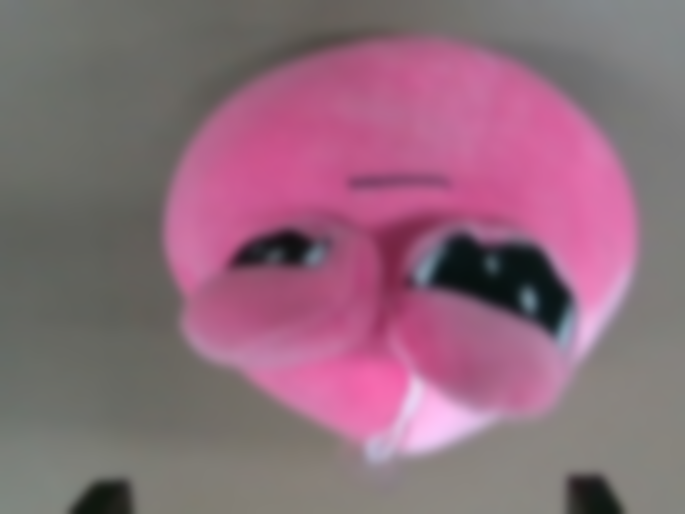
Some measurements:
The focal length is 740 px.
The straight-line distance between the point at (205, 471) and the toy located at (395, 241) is 0.272 m.
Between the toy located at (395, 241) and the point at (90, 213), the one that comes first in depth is the toy located at (395, 241).
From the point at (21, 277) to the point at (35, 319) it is 0.026 m.
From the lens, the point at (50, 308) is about 0.423 m away.
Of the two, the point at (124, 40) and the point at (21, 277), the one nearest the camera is the point at (124, 40).
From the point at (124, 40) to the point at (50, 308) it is 0.159 m.
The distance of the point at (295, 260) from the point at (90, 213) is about 0.212 m.
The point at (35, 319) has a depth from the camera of 0.428 m.
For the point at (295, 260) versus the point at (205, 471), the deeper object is the point at (205, 471).
